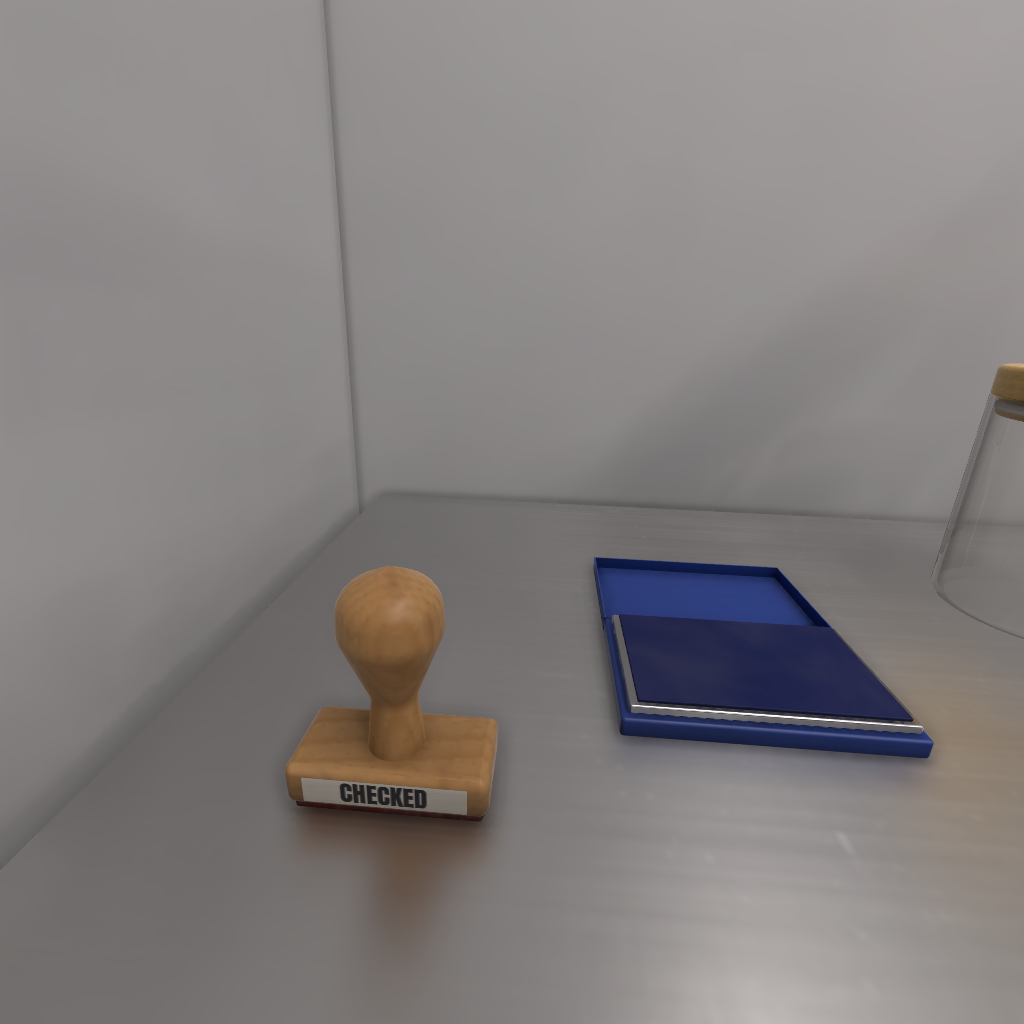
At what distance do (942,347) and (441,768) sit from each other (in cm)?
45.7

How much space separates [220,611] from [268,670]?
0.067m

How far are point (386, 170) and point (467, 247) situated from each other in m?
0.076

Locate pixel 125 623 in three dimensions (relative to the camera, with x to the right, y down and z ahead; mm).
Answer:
(-153, 44, 213)

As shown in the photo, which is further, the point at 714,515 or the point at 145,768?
the point at 714,515

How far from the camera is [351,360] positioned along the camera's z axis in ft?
1.414

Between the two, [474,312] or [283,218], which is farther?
[474,312]

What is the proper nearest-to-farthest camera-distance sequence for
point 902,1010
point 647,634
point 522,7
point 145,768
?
point 902,1010 < point 145,768 < point 647,634 < point 522,7

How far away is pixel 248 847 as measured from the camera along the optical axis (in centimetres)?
15.3

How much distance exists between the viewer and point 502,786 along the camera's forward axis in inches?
6.93

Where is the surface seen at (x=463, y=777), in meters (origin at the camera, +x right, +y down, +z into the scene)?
(-0.014, 0.078, 0.158)

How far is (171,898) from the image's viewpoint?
0.457ft

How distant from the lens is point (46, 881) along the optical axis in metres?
0.143

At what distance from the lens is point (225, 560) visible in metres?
0.278

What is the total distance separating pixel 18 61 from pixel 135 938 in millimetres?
246

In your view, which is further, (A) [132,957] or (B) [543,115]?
(B) [543,115]

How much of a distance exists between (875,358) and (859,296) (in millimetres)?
48

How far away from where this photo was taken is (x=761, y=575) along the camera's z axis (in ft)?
1.071

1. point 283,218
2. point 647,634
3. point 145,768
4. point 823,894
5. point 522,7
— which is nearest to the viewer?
point 823,894

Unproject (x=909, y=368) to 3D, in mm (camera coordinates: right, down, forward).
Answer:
(298, -107, 403)

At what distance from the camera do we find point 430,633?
148 millimetres

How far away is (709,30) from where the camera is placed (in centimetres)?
34.5

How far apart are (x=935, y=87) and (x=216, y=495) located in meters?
0.502
